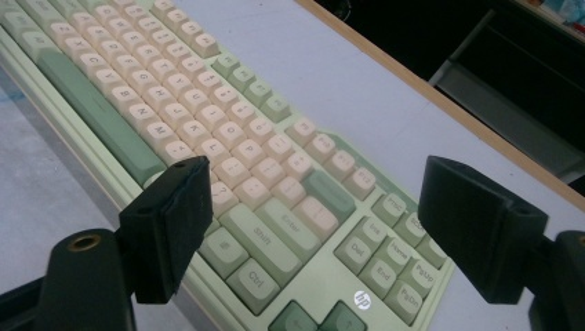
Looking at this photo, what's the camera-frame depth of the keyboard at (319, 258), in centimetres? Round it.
The keyboard at (319, 258) lies at roughly 17 centimetres from the camera.

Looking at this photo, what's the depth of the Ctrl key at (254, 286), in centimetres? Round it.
The Ctrl key at (254, 286) lies at roughly 15 centimetres from the camera.

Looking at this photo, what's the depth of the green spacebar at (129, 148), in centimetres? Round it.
The green spacebar at (129, 148) lies at roughly 17 centimetres from the camera.

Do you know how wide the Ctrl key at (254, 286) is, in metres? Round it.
The true width of the Ctrl key at (254, 286) is 0.02 metres.

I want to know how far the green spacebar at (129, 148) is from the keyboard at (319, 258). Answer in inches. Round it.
The green spacebar at (129, 148) and the keyboard at (319, 258) are 5 inches apart.

